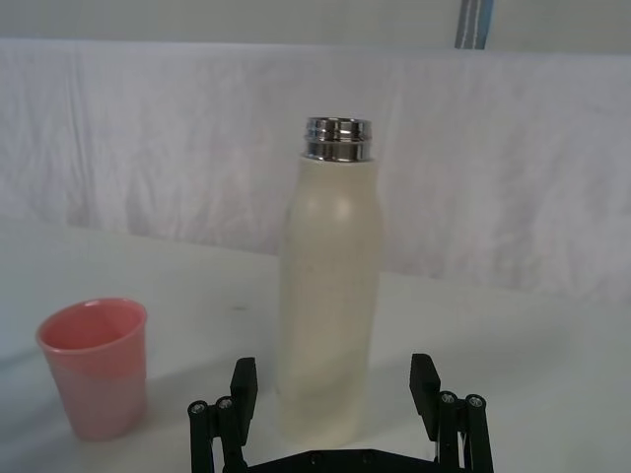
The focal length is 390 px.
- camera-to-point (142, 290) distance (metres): 0.491
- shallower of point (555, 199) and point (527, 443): point (527, 443)
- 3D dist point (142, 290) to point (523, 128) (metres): 0.546
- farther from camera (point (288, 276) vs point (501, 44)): point (501, 44)
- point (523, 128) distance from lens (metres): 0.523
